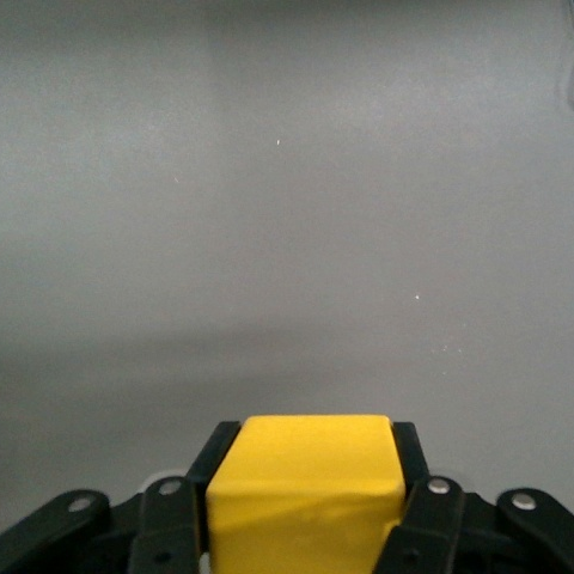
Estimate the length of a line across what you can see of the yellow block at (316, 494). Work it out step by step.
Real size ≈ 4.8 cm
Edge pixels: (206, 494), (404, 494)
Size in pixels = 404 - 206 = 198 px
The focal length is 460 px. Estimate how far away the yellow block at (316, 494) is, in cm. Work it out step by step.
Distance = focal length × real size / size in pixels = 460 × 4.8 / 198 = 11.2 cm
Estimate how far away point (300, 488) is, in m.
0.110
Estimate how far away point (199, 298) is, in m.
0.543
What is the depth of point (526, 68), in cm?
49.0
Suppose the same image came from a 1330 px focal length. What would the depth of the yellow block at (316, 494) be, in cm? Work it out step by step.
Distance = focal length × real size / size in pixels = 1330 × 4.8 / 198 = 32.2 cm
